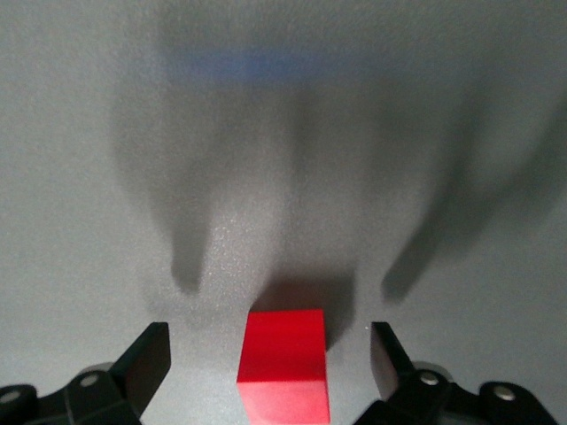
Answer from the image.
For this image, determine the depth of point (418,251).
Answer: 13.8 cm
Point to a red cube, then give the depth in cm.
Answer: (285,363), 13.4 cm
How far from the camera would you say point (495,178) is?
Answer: 11.8 cm
